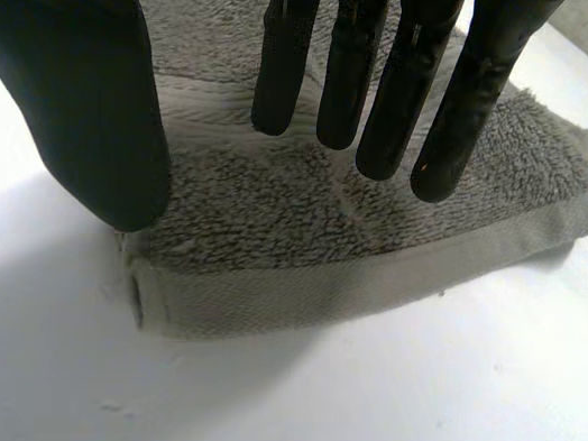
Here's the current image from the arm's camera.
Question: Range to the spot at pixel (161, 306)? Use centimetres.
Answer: It's roughly 12.0cm from the lens.

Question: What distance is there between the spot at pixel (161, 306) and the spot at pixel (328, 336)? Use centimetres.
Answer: About 5.0cm, straight-line.

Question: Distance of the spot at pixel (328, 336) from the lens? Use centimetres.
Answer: It's about 13.4cm away.

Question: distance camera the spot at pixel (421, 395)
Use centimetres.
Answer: That's 13.5cm.

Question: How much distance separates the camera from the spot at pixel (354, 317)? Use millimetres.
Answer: Close to 141mm.

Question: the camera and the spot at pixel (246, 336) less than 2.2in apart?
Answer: no

